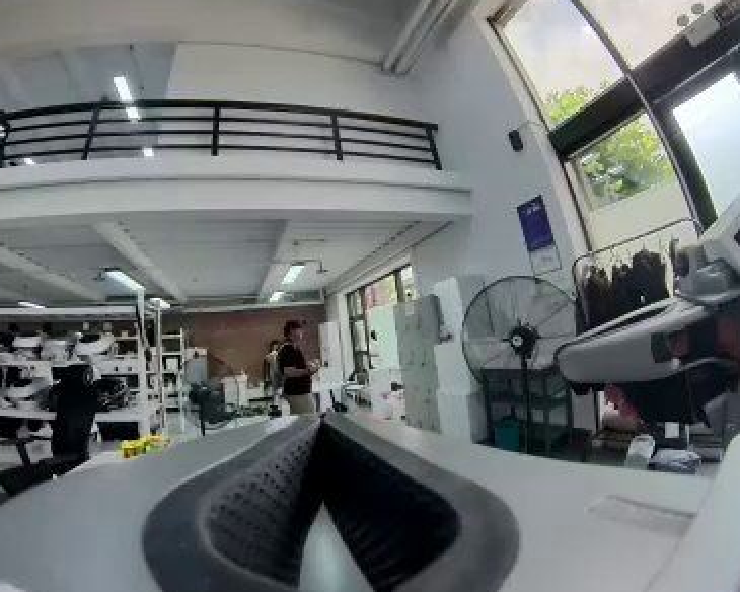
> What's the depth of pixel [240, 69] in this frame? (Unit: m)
2.83 m
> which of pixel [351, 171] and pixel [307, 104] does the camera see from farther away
pixel [307, 104]
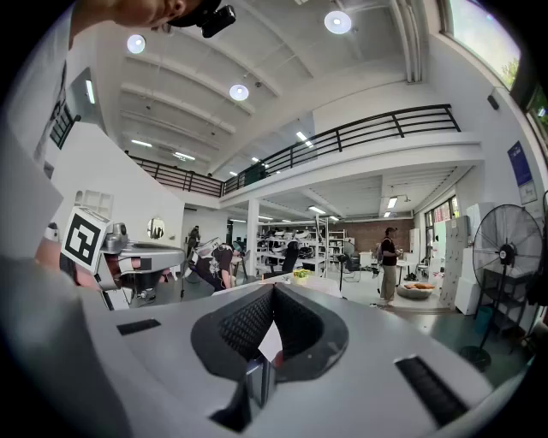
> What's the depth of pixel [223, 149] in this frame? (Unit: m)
6.27 m
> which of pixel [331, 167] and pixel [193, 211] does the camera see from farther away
pixel [193, 211]
